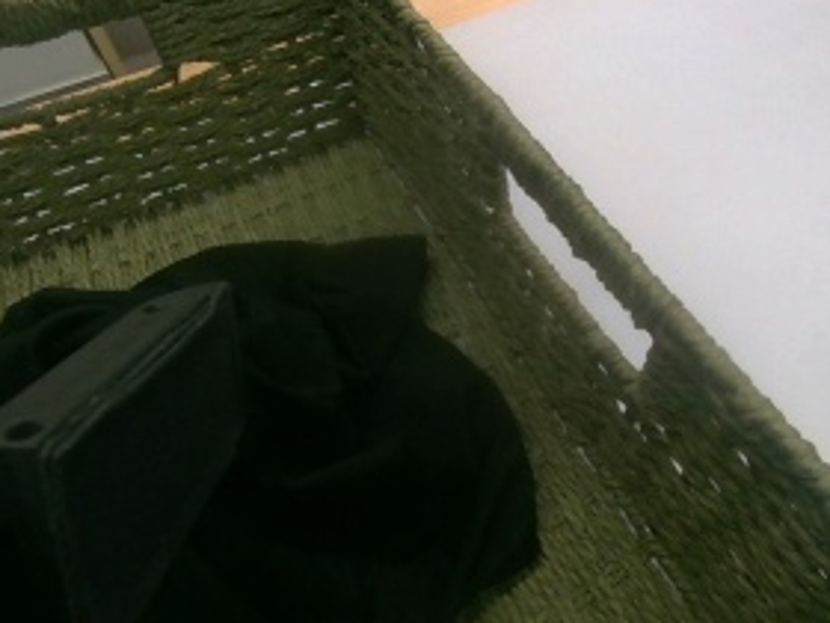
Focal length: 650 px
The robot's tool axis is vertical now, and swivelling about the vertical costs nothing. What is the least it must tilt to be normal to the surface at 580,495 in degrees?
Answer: 2
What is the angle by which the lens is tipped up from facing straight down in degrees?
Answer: 35
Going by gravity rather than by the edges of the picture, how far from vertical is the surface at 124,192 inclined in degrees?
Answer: 6
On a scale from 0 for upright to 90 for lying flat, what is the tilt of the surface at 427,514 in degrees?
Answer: 50
